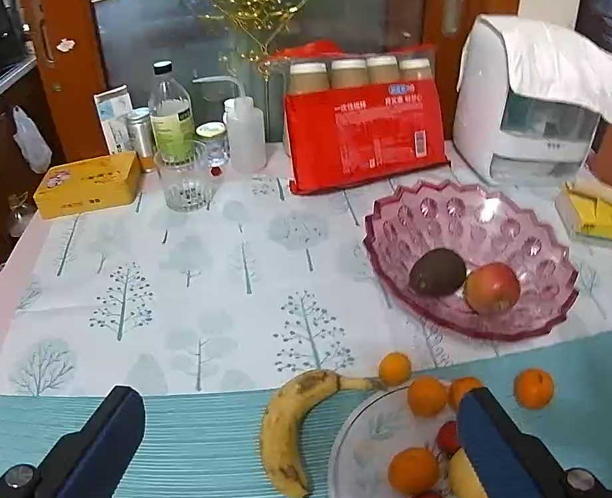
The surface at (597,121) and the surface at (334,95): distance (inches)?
Looks like 19.8 in.
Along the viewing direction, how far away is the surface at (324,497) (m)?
That's 0.316 m.
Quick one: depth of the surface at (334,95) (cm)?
57.4 cm.
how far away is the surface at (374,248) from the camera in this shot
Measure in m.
0.468 m or so.
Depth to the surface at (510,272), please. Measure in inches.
That's 17.2 in.
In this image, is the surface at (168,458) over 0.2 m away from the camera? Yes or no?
yes
